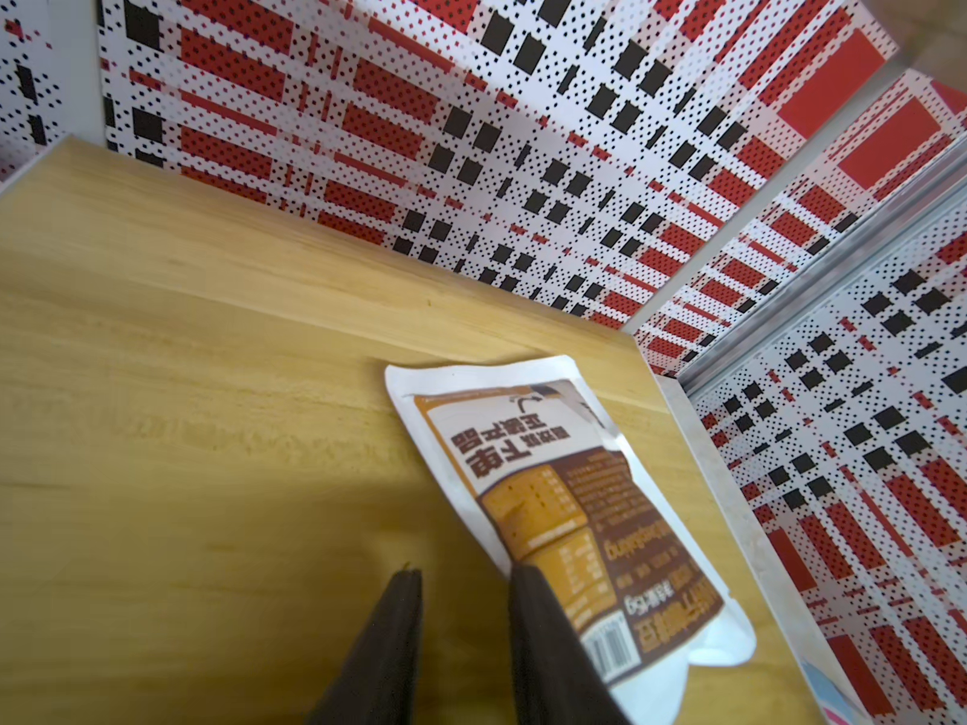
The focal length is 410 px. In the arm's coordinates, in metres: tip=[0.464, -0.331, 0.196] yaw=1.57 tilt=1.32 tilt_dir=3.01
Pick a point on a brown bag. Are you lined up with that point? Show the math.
Brown bag: at (568, 502)
Spot straight below the gripper: (426, 617)
Error right in the image ≈ 0.030 m
Error up in the image ≈ 0.024 m
Image right, in the arm's axes = (cos(yaw), sin(yaw)) = (cos(1.57), sin(1.57)) = (0.001, 1.000)
Image up, in the arm's axes = (-sin(yaw), cos(yaw)) = (-1.000, 0.001)
Move = error right · image right + error up · image up = 0.030 · (0.001, 1.000) + 0.024 · (-1.000, 0.001) = (-0.024, 0.030) m
Target = tip + move = (0.464, -0.331) + (-0.024, 0.030) = (0.440, -0.301) m
Length of the move = √((-0.024)² + 0.030²) = 0.038 m
Lined up (within 0.02 m)? 0.038 ≥ 0.02, so no
